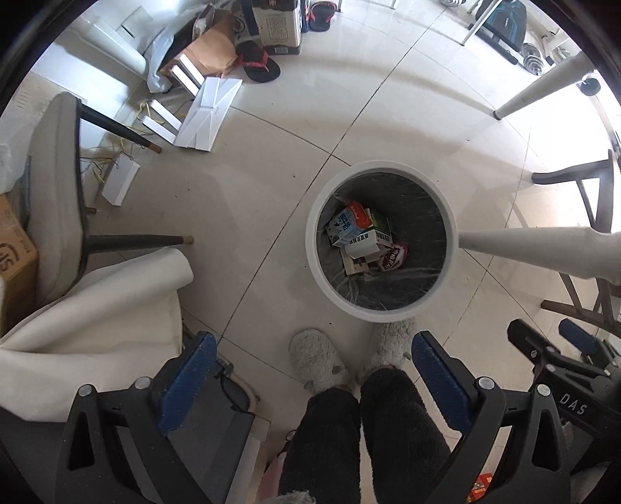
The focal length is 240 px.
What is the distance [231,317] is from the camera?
64.7 cm

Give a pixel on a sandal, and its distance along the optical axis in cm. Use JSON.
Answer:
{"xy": [258, 64], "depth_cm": 53.3}

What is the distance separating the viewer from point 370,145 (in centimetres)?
59.7

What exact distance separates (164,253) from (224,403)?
0.420m

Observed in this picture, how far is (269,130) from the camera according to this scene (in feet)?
1.957

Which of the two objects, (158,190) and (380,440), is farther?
(158,190)

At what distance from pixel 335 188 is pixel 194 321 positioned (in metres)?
0.579

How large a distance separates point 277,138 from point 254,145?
0.067m

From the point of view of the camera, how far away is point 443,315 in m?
0.640

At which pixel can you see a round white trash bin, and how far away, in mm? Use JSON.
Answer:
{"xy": [321, 271], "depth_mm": 367}

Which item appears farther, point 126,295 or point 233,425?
point 233,425

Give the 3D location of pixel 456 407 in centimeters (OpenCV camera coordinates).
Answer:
(5.3, 5.3, 6.5)

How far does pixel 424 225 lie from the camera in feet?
1.347

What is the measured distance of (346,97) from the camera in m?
0.584

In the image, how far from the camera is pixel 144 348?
1.249 feet

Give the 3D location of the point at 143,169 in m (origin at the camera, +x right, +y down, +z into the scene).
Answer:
(-0.569, -0.317, 0.605)

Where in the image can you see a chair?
[58,186]

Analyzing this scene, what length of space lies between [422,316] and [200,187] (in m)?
0.753

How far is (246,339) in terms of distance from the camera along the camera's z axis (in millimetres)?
652

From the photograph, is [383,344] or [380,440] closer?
[380,440]
